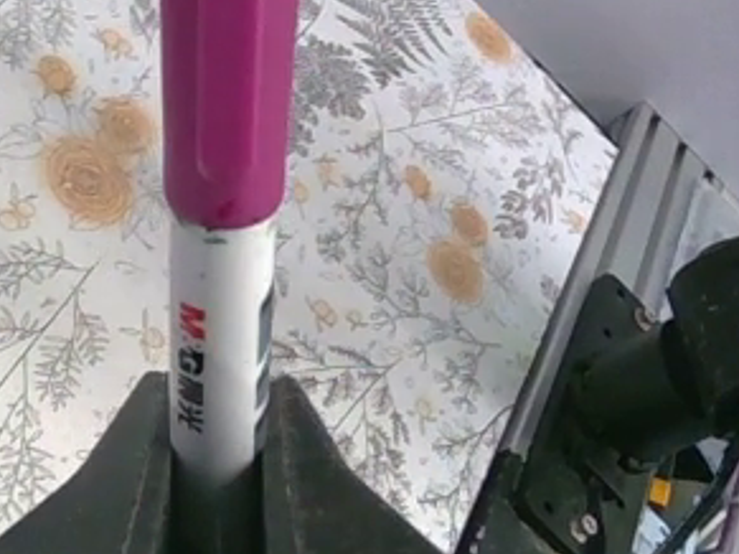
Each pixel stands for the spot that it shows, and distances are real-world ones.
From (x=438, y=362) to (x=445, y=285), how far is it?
0.051 metres

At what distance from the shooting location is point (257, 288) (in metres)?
0.099

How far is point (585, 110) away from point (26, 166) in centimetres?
51.4

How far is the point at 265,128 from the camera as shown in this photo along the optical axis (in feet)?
0.290

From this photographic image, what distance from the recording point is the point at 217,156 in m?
0.089

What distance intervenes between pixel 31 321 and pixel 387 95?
29.6 centimetres

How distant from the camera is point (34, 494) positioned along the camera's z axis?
15.26 inches

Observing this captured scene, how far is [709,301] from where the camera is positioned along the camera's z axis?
21.09 inches

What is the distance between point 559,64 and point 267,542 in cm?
80.1

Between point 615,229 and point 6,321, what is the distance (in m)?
0.444

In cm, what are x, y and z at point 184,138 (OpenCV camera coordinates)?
(-1.5, -1.1, 8.9)

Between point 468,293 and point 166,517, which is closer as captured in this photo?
point 166,517

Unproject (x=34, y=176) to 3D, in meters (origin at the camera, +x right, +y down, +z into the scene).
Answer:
(-0.144, -0.043, 0.453)

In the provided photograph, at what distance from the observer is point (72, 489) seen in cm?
9.7

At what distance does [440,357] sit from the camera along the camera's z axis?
22.33 inches

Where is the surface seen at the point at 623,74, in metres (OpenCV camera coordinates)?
(0.188, -0.153, 0.848)

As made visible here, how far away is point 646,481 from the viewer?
60.8cm

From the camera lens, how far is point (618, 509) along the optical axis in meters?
0.587

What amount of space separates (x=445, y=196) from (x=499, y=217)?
42 mm
